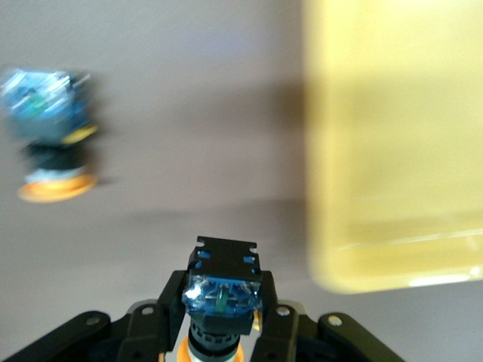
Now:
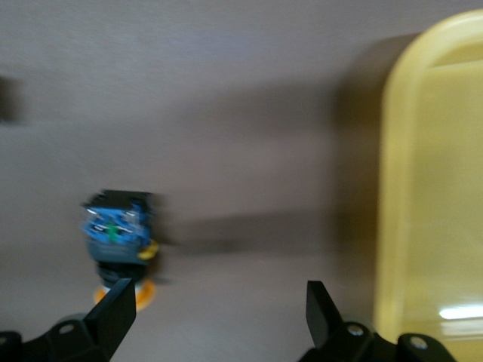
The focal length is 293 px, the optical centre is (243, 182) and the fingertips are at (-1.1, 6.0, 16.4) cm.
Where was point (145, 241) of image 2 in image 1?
[72, 121]
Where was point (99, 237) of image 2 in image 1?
[20, 109]
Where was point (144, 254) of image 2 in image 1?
[70, 136]
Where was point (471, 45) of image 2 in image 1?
out of view
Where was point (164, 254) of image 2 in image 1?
[105, 148]
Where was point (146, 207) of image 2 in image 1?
[75, 78]
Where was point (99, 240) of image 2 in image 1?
[20, 112]
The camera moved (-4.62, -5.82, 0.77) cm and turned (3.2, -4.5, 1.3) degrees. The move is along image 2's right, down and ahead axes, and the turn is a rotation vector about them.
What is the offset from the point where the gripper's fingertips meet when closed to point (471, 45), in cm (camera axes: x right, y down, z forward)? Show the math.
Match in image 1: out of view, so can't triangulate
Estimated depth: about 15.4 cm
Right of the camera: about 12.1 cm
Down from the camera: about -7.3 cm
From the fingertips = (right, down, depth) - fingertips = (12.1, -7.3, 15.4) - (-1.1, 6.0, 16.4) = (13.2, -13.3, -1.0) cm
Would closing now pinch that exact spot? no
